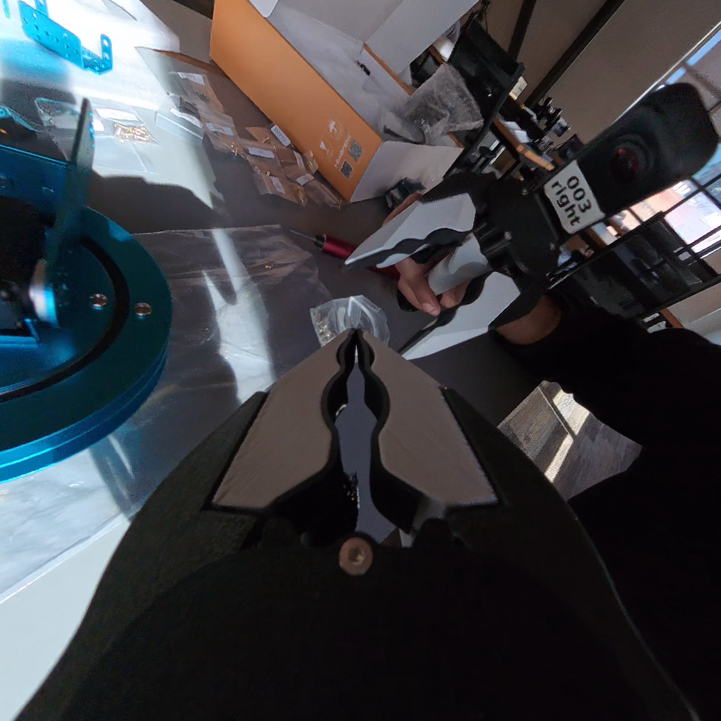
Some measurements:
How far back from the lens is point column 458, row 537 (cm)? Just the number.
5.8
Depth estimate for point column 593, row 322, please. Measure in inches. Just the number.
13.8
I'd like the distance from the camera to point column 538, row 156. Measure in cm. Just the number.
219.4
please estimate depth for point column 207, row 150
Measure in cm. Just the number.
32.0
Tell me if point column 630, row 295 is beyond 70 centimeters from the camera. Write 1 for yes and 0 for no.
1
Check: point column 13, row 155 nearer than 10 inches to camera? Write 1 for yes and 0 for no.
1
